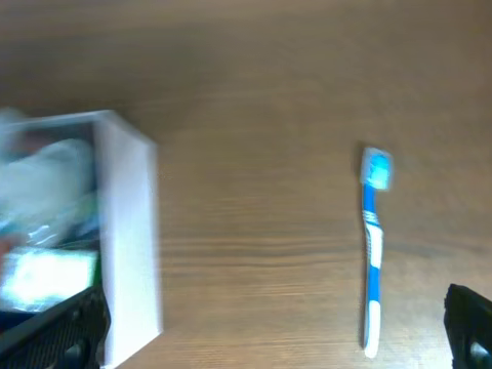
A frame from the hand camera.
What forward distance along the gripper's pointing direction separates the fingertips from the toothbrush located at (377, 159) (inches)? 9in
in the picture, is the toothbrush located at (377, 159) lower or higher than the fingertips higher
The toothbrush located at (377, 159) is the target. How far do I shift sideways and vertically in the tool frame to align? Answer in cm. 10cm right and 4cm down
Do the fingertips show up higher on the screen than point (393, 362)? yes
